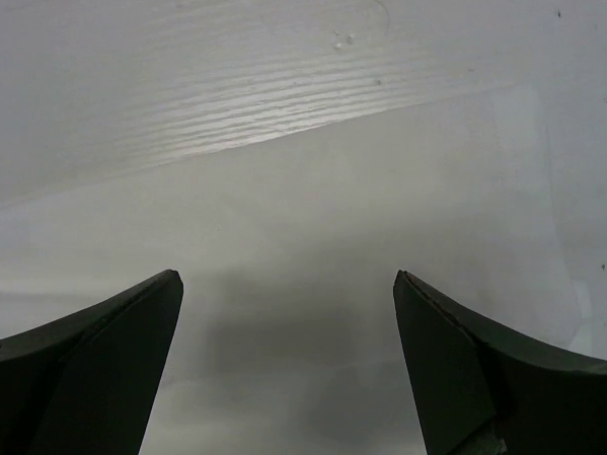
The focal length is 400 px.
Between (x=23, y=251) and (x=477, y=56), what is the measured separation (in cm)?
23.2

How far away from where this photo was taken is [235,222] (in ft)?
0.609

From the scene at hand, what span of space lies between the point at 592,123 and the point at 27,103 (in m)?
0.258

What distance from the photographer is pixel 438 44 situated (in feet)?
0.574

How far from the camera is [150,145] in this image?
0.185 m

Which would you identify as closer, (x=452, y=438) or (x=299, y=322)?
(x=452, y=438)

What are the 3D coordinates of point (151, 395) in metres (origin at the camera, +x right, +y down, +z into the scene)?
(-0.047, 0.052, 0.121)

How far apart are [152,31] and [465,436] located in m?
0.195

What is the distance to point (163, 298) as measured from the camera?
5.15 inches

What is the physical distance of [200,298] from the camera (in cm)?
19.0

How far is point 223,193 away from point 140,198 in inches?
1.58

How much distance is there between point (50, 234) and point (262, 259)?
105 millimetres

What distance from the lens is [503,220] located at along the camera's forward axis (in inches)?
7.05

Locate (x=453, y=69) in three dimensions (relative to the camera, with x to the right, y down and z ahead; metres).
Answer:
(0.066, -0.070, 0.175)

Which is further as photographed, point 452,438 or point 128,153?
point 128,153

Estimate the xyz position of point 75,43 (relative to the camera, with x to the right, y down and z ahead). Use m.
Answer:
(-0.105, -0.085, 0.183)

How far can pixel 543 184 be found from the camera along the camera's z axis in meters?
0.177

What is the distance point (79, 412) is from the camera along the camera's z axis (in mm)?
82

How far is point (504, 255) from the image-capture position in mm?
180

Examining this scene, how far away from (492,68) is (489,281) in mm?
95
